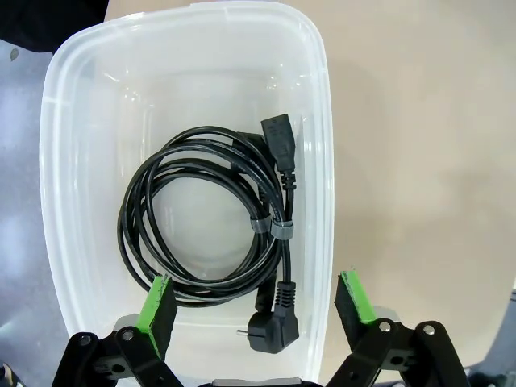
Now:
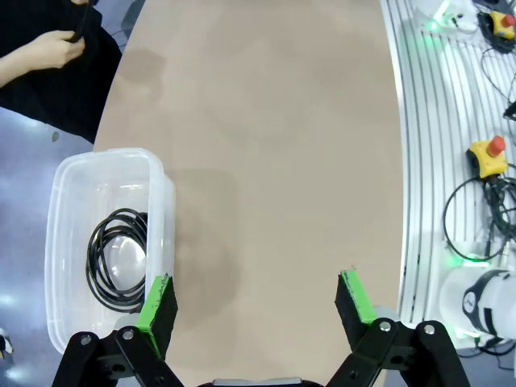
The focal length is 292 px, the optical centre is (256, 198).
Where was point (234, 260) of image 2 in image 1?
[381, 206]
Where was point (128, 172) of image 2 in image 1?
[206, 57]
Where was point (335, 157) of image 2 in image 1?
[486, 76]
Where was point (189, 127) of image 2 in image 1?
out of view
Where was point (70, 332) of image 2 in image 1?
hidden
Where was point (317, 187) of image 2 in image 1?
[473, 110]
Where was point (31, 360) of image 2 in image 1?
[17, 316]
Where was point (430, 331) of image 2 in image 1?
on the gripper
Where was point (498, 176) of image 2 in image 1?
out of view
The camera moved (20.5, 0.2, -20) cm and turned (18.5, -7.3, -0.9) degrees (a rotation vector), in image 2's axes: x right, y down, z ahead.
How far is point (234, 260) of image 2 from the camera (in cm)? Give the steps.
Same point in image 1: (381, 206)
Lens distortion: too large to triangulate
Depth by eye ≈ 45.8 cm
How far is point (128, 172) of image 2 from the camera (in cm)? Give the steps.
Same point in image 1: (206, 57)
Lens distortion: too large to triangulate
Depth by eye ≈ 45.7 cm
